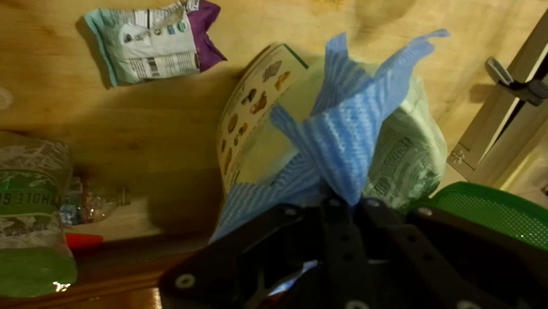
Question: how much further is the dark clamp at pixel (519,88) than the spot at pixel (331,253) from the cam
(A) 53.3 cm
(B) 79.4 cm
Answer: A

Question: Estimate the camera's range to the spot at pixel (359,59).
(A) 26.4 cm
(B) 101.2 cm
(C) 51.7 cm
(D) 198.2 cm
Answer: C

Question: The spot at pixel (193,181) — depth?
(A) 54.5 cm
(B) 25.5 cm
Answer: A

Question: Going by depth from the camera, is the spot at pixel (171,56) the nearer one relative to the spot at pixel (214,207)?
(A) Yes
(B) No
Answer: A

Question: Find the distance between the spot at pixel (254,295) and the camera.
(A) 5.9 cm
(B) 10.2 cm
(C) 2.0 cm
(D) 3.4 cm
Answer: B

